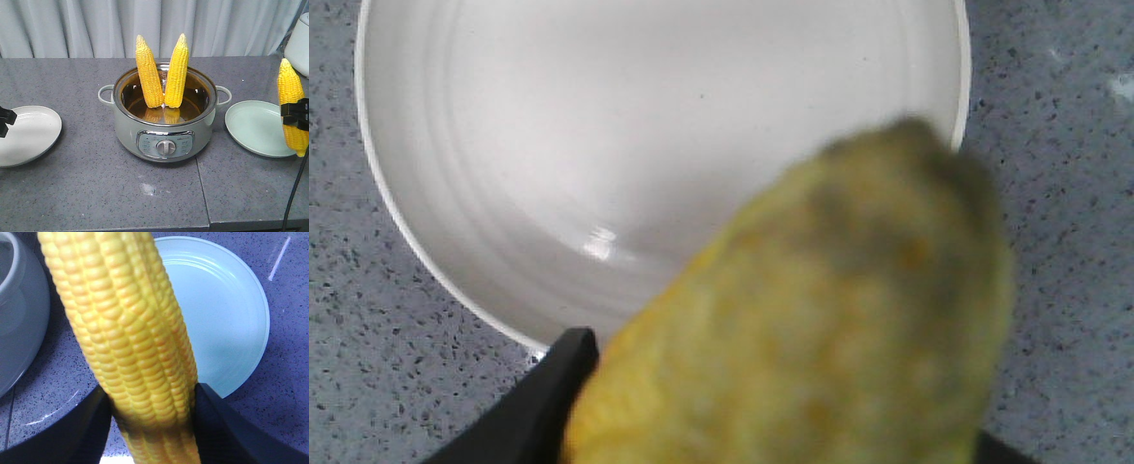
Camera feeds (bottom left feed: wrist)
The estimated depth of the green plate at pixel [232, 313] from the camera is 10.2 in.
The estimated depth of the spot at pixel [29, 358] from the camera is 9.8 in.
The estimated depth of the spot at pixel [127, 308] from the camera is 3.3 in.
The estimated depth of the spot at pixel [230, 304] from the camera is 10.4 in.
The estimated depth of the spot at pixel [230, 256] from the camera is 10.2 in.
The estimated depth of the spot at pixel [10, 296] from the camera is 6.9 in.
